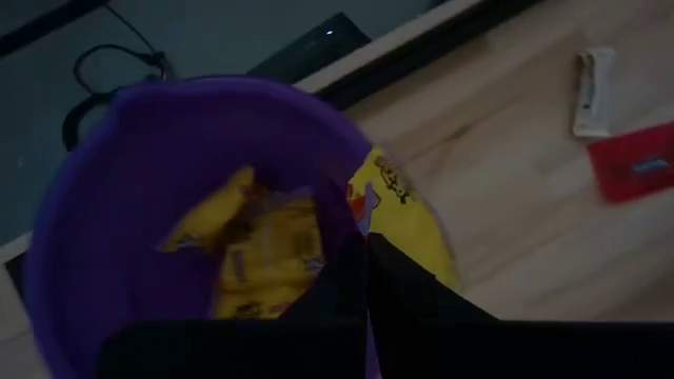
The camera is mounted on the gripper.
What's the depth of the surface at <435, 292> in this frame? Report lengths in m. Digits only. 0.068
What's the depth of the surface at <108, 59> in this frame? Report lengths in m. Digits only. 1.146
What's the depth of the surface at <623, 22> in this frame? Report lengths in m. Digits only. 0.295
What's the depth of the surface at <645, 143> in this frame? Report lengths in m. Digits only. 0.284
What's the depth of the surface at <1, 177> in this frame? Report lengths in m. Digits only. 1.109
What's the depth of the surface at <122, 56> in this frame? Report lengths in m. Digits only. 1.147
